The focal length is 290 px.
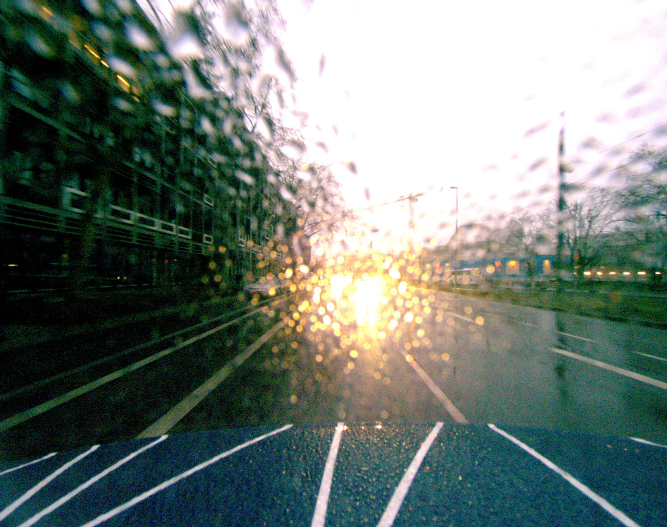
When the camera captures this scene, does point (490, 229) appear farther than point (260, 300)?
Yes

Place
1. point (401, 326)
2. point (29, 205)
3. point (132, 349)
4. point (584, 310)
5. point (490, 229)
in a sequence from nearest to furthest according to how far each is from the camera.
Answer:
point (132, 349) → point (401, 326) → point (584, 310) → point (29, 205) → point (490, 229)

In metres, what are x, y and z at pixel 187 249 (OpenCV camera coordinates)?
(-13.66, -1.21, 27.97)

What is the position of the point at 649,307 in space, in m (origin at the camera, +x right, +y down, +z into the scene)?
(16.08, 2.28, 14.39)

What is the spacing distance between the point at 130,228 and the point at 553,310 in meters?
23.9

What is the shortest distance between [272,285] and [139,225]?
31.1ft

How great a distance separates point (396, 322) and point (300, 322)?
3474mm

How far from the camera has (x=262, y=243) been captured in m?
42.0

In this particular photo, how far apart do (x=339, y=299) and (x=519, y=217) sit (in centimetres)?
4704

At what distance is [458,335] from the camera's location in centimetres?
826

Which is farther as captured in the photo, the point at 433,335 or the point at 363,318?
the point at 363,318

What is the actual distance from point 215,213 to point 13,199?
18614mm

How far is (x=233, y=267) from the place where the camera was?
34160 mm

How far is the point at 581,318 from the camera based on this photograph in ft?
33.9

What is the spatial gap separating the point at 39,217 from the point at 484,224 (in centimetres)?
2445

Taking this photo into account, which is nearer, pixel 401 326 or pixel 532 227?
pixel 401 326

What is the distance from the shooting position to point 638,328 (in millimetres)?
8411

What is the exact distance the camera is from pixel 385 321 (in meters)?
10.9

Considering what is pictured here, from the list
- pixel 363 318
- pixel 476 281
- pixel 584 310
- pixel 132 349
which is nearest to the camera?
pixel 132 349

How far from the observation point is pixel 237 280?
32.9m

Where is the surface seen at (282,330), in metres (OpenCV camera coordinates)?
(-1.55, 2.07, 8.93)

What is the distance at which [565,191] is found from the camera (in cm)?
1477

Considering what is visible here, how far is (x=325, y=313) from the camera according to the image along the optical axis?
12.4 meters
